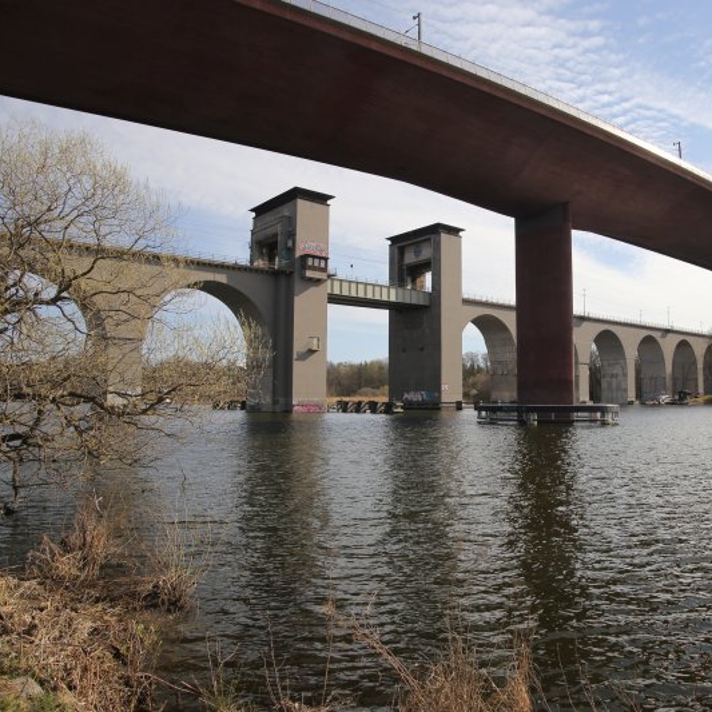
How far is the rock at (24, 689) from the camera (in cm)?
434.8
